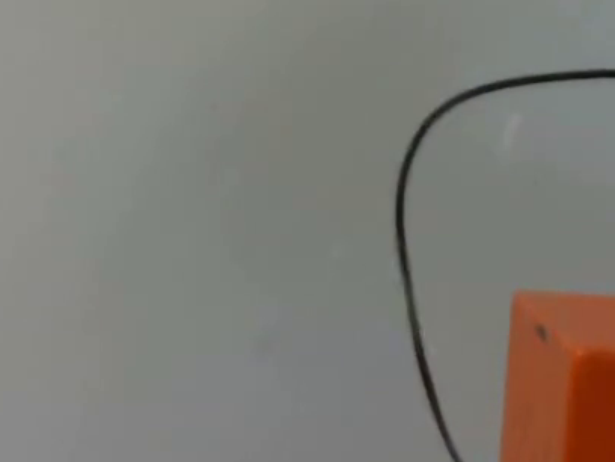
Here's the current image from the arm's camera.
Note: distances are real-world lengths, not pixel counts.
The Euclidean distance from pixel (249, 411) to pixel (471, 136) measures 82 millimeters.
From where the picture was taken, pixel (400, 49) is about 215 millimeters away.
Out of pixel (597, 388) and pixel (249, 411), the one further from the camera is pixel (249, 411).
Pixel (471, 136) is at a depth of 213 millimeters.
